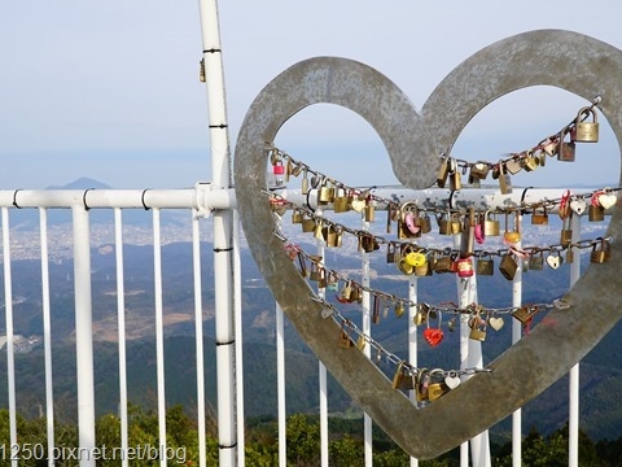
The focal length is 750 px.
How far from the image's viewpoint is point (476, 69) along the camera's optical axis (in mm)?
1869

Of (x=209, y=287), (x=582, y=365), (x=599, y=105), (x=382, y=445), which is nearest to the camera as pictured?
(x=599, y=105)

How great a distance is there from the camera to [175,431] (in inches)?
185

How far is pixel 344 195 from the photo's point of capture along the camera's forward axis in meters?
2.08

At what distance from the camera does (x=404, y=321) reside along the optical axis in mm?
2363

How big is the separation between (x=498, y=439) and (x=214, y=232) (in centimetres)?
309

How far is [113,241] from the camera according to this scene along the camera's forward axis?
2590mm

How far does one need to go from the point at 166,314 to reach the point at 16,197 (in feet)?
2.22

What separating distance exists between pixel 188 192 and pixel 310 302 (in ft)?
1.84

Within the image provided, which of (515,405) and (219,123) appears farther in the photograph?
(219,123)

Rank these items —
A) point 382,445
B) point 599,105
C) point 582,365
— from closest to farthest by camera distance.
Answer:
1. point 599,105
2. point 582,365
3. point 382,445

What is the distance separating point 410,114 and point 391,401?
2.66 feet

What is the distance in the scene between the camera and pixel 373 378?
217 centimetres

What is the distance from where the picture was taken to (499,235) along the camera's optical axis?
6.18 ft

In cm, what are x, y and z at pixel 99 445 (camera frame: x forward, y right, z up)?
(365, -104, -104)

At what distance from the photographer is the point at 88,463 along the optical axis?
2.64 m

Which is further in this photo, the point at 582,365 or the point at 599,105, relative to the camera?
the point at 582,365

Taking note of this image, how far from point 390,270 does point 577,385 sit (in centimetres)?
58

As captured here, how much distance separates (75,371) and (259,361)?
0.82 metres

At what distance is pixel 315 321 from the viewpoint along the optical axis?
226 cm

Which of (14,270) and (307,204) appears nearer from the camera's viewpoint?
(307,204)

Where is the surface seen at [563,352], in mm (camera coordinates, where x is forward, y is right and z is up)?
(1899, 631, -297)

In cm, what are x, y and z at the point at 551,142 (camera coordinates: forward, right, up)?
(178, 57, 21)
